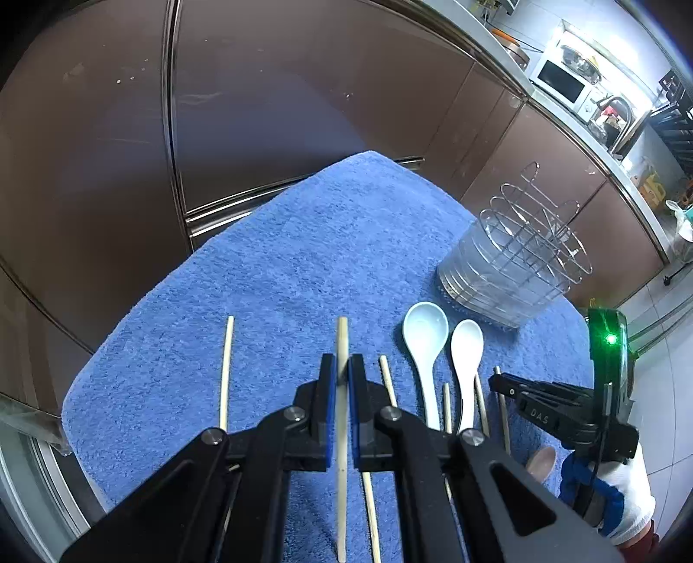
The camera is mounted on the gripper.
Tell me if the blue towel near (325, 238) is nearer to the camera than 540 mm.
yes
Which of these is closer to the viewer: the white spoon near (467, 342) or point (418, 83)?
the white spoon near (467, 342)
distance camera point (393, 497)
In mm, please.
approximately 163 mm
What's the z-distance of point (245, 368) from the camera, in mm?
approximately 191 mm
